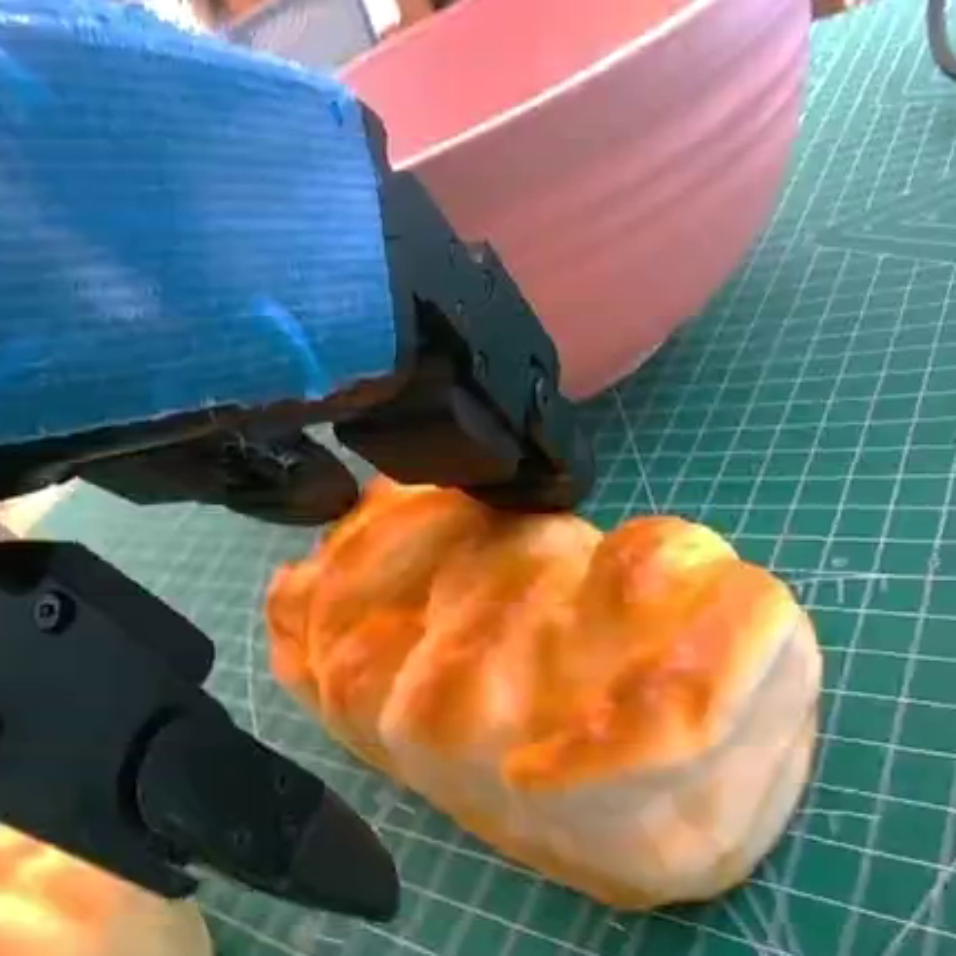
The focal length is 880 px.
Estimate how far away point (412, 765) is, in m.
0.14
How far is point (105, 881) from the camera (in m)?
0.15
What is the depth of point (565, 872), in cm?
13.2
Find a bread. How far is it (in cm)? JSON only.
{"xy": [574, 692], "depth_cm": 12.6}
